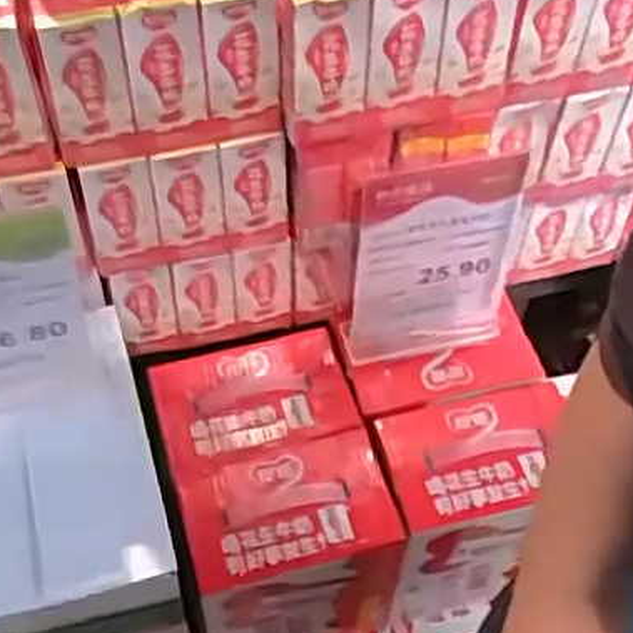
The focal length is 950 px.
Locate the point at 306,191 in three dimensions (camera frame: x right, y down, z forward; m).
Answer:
(-0.009, -0.105, 0.791)

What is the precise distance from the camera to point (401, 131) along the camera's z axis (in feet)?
2.49

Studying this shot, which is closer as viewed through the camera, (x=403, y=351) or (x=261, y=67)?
(x=261, y=67)

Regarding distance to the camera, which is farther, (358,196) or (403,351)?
(403,351)

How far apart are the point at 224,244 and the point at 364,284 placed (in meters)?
0.13

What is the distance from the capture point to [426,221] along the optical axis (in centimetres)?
81.8

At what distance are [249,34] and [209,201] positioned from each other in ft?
0.54

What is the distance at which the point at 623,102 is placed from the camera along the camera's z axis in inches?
31.52

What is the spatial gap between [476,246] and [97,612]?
1.461 ft

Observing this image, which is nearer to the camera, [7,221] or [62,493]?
[7,221]

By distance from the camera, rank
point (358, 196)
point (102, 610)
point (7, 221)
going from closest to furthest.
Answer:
point (7, 221)
point (102, 610)
point (358, 196)

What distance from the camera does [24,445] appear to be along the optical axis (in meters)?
0.76

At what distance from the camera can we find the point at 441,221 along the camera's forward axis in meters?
0.82

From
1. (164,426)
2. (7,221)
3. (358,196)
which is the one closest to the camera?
(7,221)

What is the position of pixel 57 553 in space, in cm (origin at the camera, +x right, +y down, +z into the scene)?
(-20.5, 18.7, 75.1)

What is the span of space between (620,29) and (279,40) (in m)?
0.26

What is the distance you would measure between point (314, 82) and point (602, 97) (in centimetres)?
25.5

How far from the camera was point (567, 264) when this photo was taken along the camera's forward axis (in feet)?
3.27

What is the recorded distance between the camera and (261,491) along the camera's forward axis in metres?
0.84

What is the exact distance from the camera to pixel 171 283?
0.86m

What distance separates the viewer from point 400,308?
89.4 cm

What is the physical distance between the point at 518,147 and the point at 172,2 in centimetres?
33.0

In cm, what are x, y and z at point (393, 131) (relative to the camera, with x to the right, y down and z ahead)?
(6.1, -14.8, 75.6)
